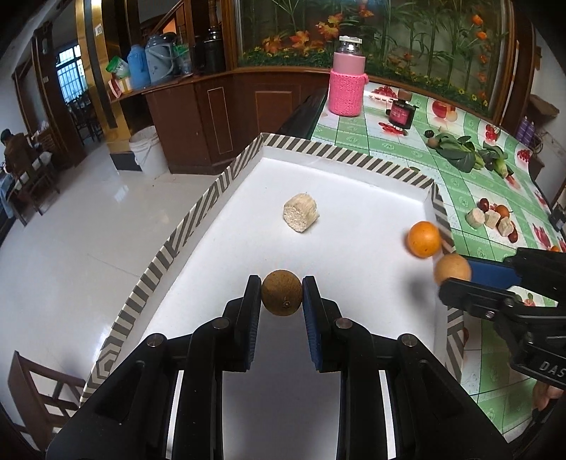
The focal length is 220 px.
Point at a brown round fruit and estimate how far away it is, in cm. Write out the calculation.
Position in the image: (282, 297)
Endpoints: (282, 269), (282, 316)
Size in the image = 316 - 269 = 47 px
Physical size: about 2.6 cm
Distance = focal length * physical size / size in the image = 220 * 2.6 / 47 = 12.2 cm
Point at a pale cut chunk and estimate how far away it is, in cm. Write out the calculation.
Position in the image: (301, 212)
Endpoints: (286, 223), (314, 200)
Size in the image = sqrt((314 - 286)^2 + (223 - 200)^2) = 36 px
Physical size: about 3.3 cm
Distance = focal length * physical size / size in the image = 220 * 3.3 / 36 = 20.2 cm
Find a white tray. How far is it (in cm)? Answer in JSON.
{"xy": [353, 184], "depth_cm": 25.1}
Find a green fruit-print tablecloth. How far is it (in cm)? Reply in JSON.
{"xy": [388, 142], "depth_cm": 35.2}
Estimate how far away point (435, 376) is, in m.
0.04
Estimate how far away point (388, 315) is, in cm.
15.0
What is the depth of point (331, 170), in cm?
25.6
